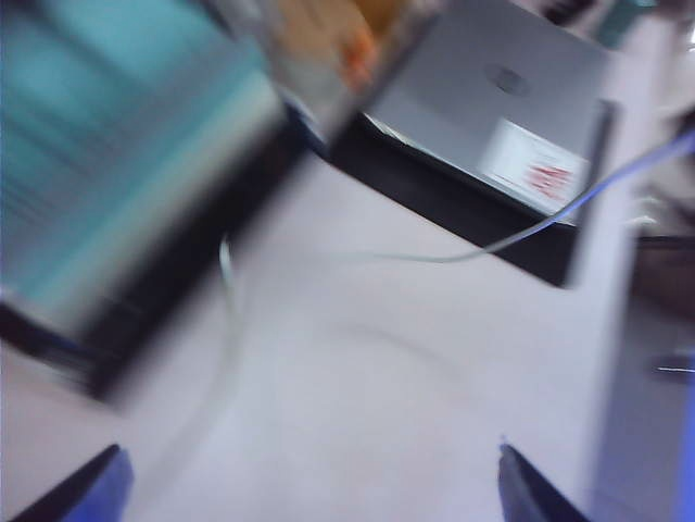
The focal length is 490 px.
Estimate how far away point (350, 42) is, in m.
0.437
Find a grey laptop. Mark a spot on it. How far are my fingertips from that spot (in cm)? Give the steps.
Where the fingertips would meet: pixel (308, 460), depth ≈ 9.5 cm
Grey laptop: pixel (493, 97), depth ≈ 54.5 cm
Ahead = object depth - fingertip depth = 54.5 - 9.5 = 45.0 cm
Right of the fingertips ≈ 16.0 cm
Down from the fingertips ≈ -22.0 cm
Total distance = √(ahead² + right² + down²) = √(45.0² + 16.0² + (-22.0)²) = 52.6 cm
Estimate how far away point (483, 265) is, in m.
0.456
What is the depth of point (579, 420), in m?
0.397
